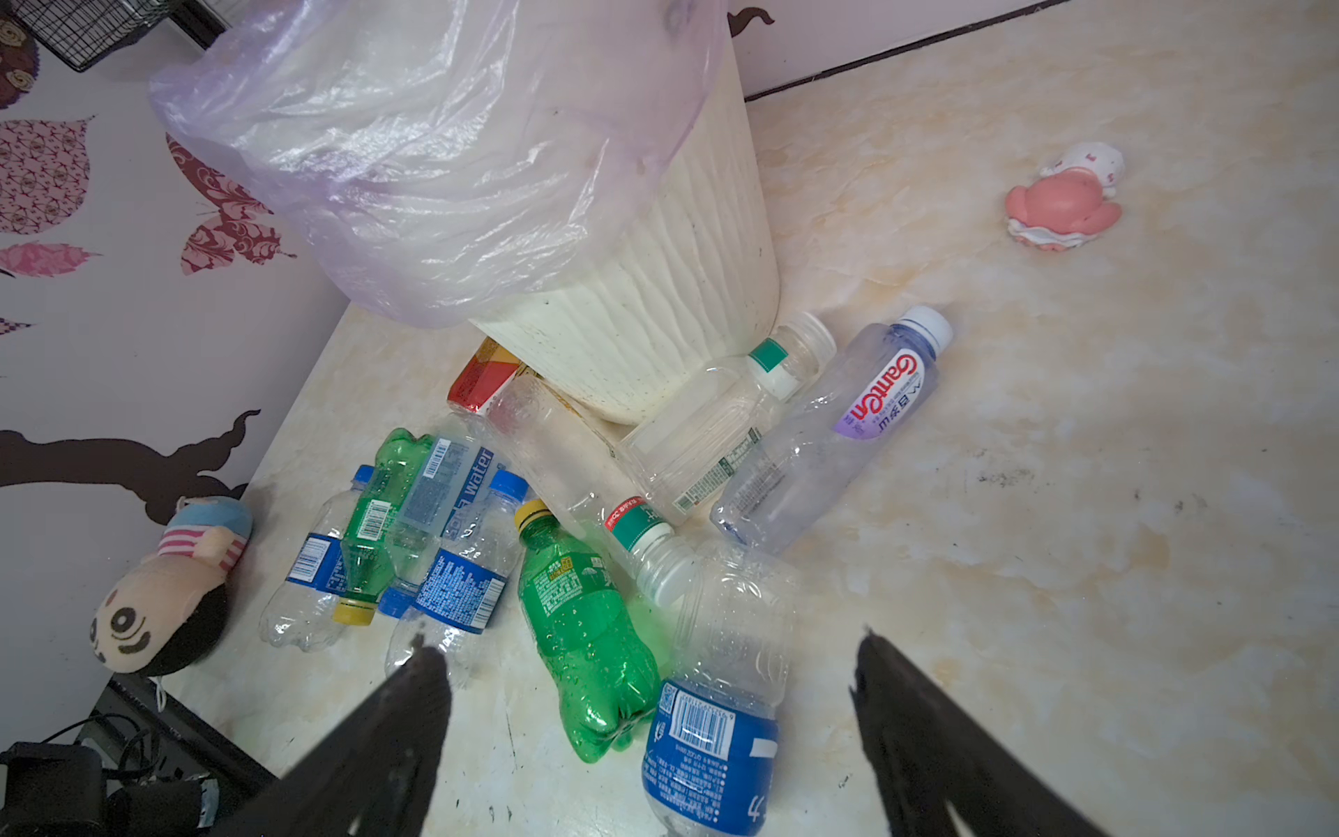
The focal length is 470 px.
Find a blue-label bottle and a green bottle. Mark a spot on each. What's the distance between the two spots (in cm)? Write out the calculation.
Blue-label bottle: at (715, 754), depth ≈ 22.3 cm
Green bottle: at (586, 637), depth ≈ 28.2 cm
Gap in the image plane ≈ 7.4 cm
Depth gap = 28.2 - 22.3 = 5.9 cm
Total distance = √(gap in the image plane² + depth gap²) = √(7.4² + 5.9²) = 9.5 cm
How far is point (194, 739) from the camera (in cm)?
46.7
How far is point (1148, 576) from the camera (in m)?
0.230
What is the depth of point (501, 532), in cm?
37.1
